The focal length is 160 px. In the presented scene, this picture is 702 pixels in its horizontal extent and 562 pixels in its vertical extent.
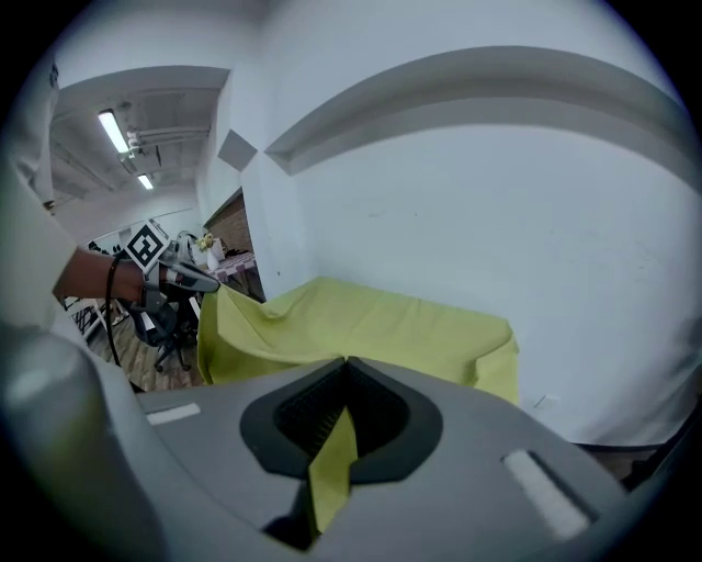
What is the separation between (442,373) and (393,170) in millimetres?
644

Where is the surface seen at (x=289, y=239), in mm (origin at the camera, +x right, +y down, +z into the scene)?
(-392, -242, 1016)

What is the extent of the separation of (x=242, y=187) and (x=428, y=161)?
1.238m

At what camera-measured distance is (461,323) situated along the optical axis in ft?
1.351

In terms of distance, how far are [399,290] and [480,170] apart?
52.9 cm

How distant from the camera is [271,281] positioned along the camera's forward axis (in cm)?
114.6

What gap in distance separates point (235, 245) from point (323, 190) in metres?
2.354

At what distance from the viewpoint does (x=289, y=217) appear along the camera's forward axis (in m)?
0.980

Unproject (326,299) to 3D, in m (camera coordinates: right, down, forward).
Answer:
(-0.091, 0.084, 0.629)

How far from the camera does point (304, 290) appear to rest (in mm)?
719

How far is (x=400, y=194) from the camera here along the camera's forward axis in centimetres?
55.5

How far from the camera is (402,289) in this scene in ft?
2.249

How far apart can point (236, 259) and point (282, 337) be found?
163.8 cm

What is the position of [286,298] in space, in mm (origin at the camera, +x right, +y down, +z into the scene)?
(-264, 87, 665)

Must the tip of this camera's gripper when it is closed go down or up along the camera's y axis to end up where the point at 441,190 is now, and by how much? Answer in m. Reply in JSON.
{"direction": "up", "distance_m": 0.336}

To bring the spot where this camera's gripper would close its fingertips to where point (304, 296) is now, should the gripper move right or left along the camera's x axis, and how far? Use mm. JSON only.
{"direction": "left", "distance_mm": 180}

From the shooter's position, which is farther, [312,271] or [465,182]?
[312,271]

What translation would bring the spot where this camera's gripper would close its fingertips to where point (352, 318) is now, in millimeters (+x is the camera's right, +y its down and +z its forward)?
(15, 74, 389)

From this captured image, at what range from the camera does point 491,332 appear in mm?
355

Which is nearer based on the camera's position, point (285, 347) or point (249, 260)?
point (285, 347)

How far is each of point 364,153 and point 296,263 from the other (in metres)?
0.786

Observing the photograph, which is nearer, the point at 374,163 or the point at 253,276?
the point at 374,163

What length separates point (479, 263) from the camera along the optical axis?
17.98 inches

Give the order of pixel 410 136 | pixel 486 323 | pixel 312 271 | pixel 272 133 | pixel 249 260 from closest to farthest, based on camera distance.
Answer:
pixel 486 323 < pixel 410 136 < pixel 272 133 < pixel 312 271 < pixel 249 260

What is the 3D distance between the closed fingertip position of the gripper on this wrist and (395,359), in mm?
286

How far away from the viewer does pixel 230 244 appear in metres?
2.555

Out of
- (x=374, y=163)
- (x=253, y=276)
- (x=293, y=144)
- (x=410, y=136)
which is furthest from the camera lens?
(x=253, y=276)
